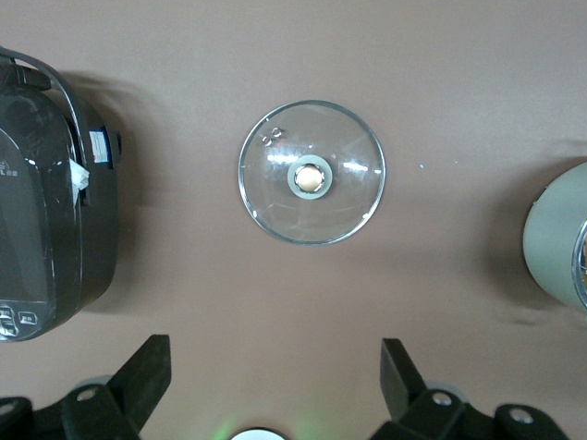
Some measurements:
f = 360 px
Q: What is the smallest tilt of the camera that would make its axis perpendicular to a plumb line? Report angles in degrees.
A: 78
